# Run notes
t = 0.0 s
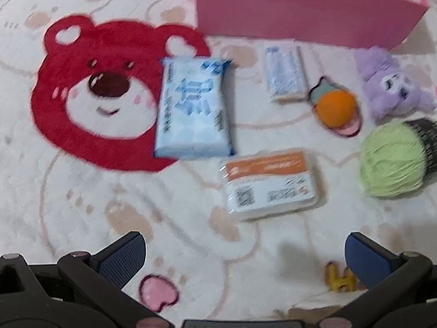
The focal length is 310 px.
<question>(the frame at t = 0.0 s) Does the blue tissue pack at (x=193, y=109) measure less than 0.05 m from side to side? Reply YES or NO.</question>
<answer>NO</answer>
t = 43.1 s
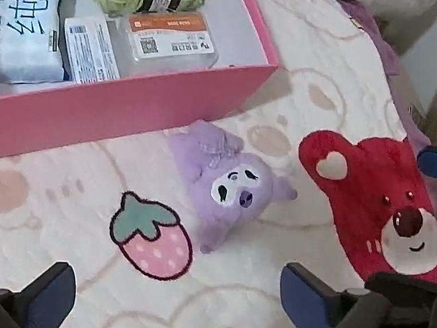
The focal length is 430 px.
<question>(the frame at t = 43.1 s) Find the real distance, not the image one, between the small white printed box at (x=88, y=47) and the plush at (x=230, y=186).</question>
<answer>0.180 m</answer>
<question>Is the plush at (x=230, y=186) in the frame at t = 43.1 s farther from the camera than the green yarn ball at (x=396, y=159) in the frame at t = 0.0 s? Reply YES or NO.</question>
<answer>YES</answer>
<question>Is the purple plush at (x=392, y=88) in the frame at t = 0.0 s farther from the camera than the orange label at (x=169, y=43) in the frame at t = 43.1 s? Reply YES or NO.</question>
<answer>NO</answer>
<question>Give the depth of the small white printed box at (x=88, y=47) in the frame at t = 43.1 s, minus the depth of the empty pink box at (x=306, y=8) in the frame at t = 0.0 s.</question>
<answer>0.055 m</answer>
